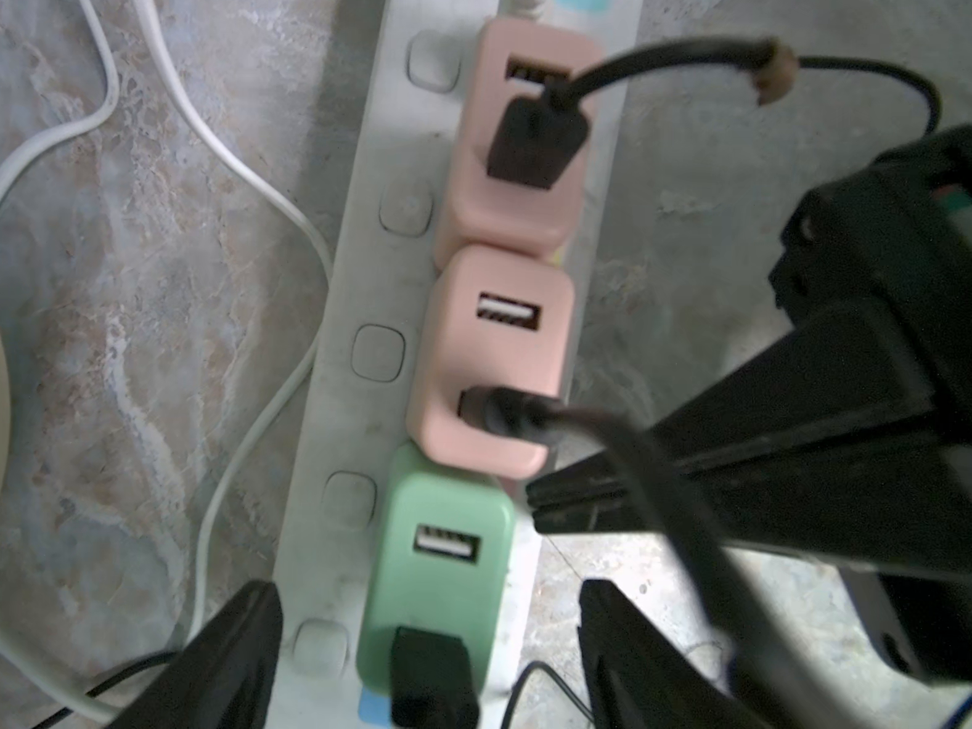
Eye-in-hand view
How should I move — left/right, up/down — so the gripper aims at the green USB plug block in meters? Round it.
Right by 0.00 m, then up by 0.02 m
Camera distance of the white power strip?
A: 0.04 m
B: 0.12 m
C: 0.06 m
D: 0.08 m
B
Move the end effector until it points at the white power strip — how far in each direction, sideways and vertical?
A: left by 0.01 m, then down by 0.06 m
B: left by 0.01 m, then up by 0.06 m
B
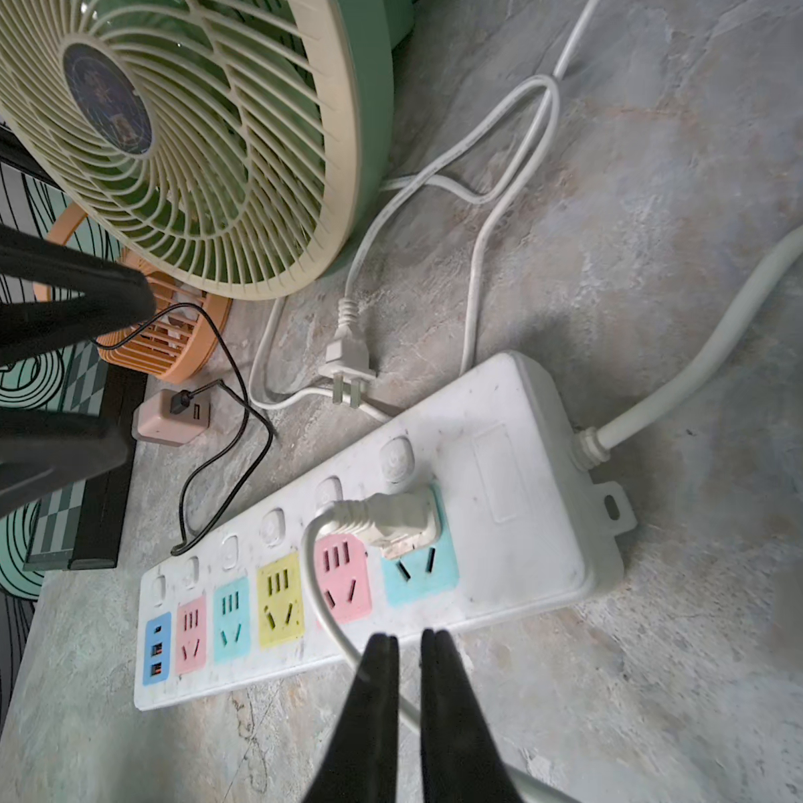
Camera distance of the white plug near x=345, y=366?
A: 0.25 m
B: 0.55 m
C: 0.11 m
A
